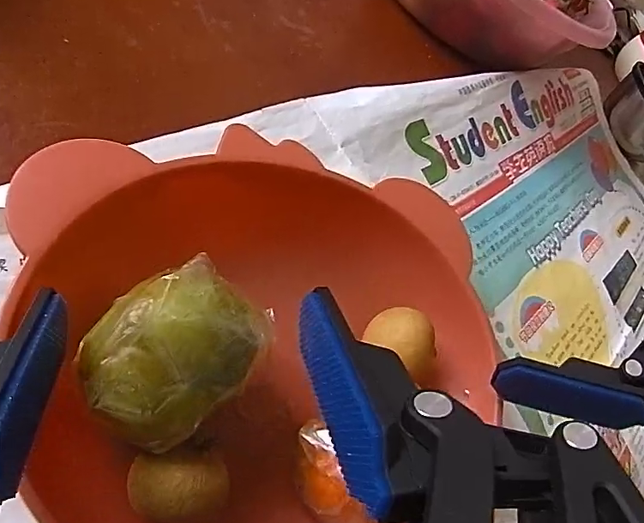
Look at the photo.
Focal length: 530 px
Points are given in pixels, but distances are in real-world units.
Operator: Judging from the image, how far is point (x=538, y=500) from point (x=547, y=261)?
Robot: 8.1 inches
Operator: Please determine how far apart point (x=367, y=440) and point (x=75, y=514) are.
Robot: 2.9 inches
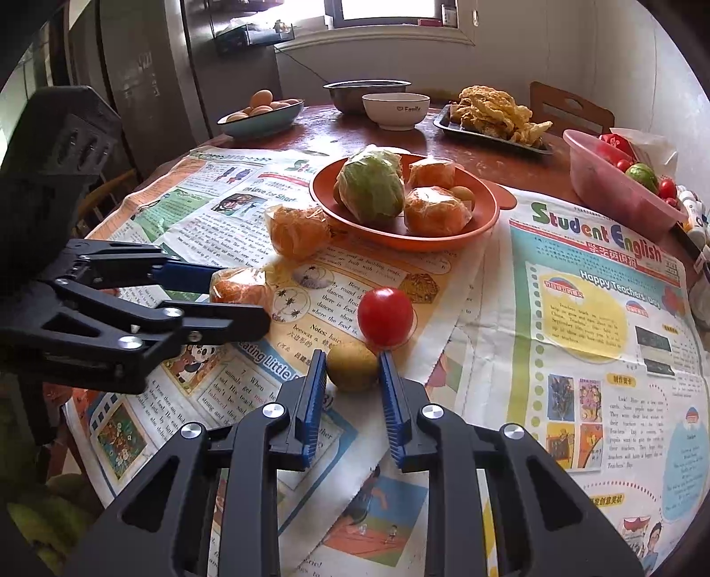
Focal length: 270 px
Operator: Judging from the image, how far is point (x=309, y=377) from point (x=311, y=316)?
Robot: 2.3 inches
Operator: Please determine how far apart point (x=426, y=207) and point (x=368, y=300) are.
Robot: 3.1 inches
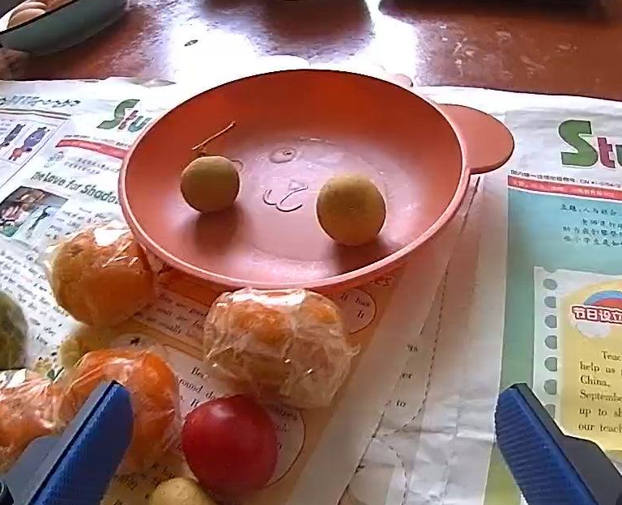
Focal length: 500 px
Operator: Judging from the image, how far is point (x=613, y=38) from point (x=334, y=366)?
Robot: 12.6 inches
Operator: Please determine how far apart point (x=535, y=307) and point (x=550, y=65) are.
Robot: 7.3 inches
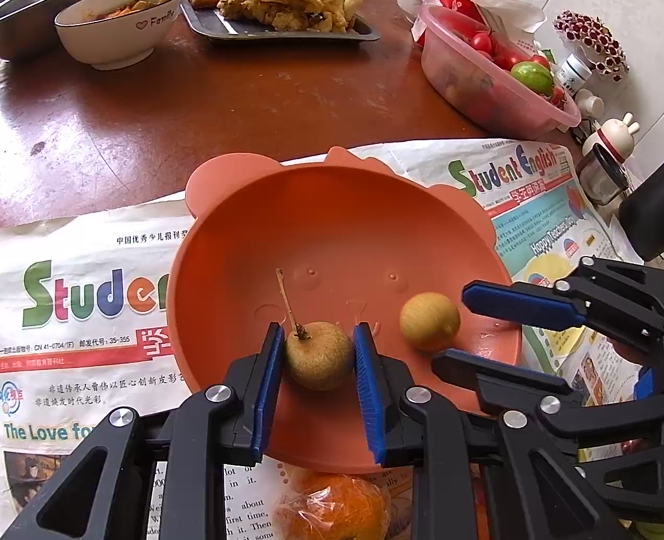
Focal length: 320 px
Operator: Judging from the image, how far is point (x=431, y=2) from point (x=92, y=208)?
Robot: 16.9 inches
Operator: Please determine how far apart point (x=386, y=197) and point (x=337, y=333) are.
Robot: 3.2 inches
